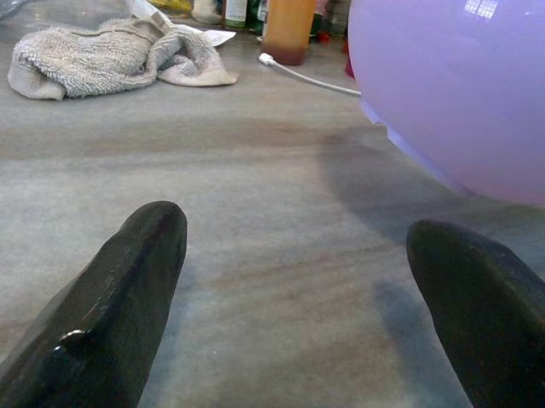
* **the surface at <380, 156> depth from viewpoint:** 21.8 cm
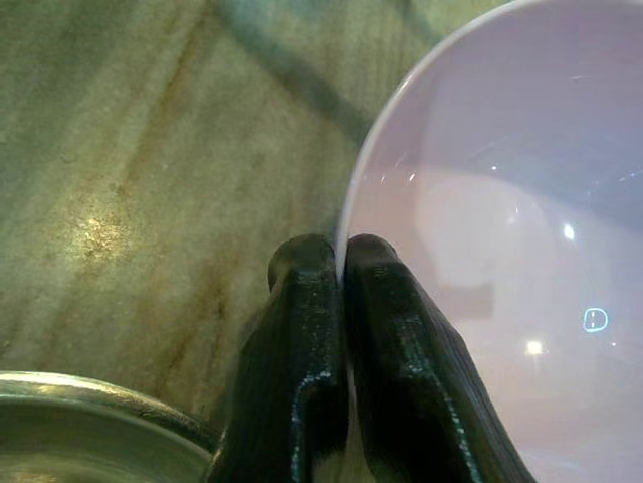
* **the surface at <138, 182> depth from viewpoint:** 12.4 cm
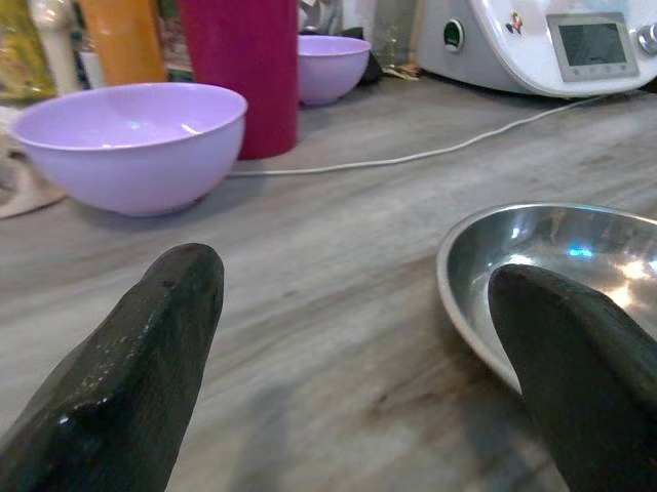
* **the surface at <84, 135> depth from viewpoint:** 29.2 cm
